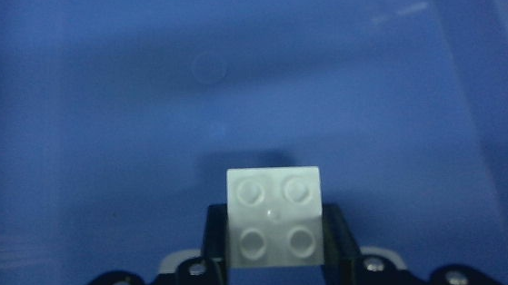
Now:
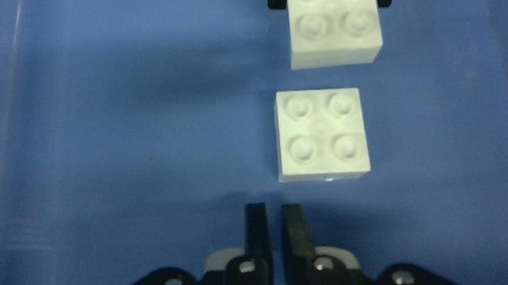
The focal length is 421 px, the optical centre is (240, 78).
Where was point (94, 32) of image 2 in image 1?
[56, 83]
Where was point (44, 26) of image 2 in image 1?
[6, 80]
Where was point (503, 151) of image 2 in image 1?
[467, 184]
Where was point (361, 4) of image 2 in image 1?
moved
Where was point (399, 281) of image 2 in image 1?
on the gripper
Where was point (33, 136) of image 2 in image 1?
[0, 195]
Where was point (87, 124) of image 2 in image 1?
[53, 180]
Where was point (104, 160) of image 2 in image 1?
[71, 216]
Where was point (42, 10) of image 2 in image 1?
[3, 63]
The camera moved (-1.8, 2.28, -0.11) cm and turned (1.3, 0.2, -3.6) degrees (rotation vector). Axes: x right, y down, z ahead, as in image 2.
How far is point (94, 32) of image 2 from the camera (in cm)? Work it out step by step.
Same point in image 1: (56, 83)
Lens distortion: small
Without the rotation = (56, 83) rotated by (-1.3, -0.2, 3.6) degrees = (54, 81)
Shift in y = 81 − 32 = 49 px
Pixels from centre = 81 − 78 = 3 px
Depth = (focal length × move down − pixels from centre × move ahead) / shift = (421 × 2.28 − 3 × (-0.11)) / 49 = (959.88 − (-0.33)) / 49 = 960.21 / 49 = 19.6 cm
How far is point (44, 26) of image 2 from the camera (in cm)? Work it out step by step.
Same point in image 1: (6, 80)
Lens distortion: small
Without the rotation = (6, 80) rotated by (-1.3, -0.2, 3.6) degrees = (4, 75)
Shift in y = 75 − 26 = 49 px
Pixels from centre = 75 − 78 = -3 px
Depth = (focal length × move down − pixels from centre × move ahead) / shift = (421 × 2.28 − (-3) × (-0.11)) / 49 = (959.88 − 0.33) / 49 = 959.55 / 49 = 19.6 cm
